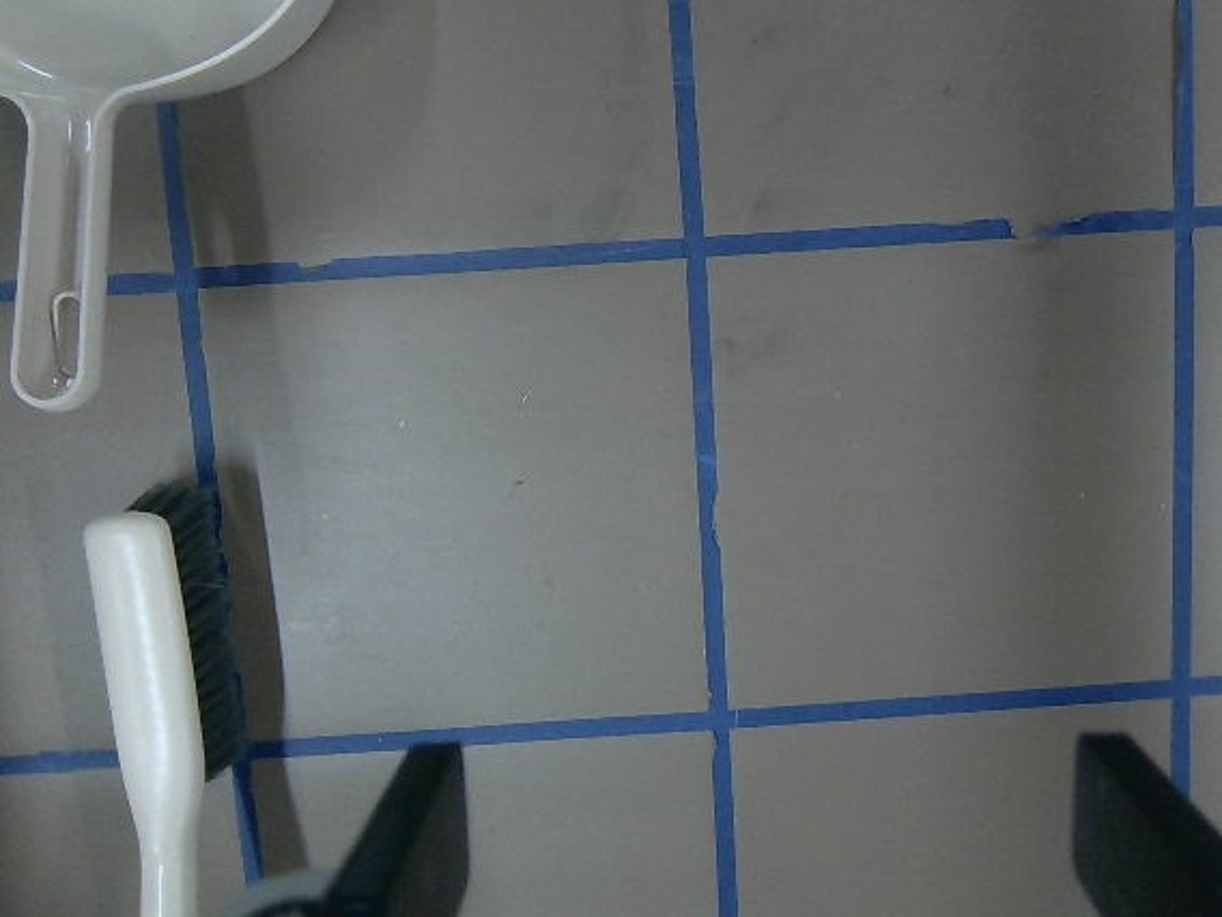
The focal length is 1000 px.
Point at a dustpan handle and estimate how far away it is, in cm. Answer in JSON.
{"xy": [65, 229], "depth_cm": 39.7}
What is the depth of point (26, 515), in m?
0.490
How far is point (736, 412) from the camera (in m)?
0.492
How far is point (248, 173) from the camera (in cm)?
47.2
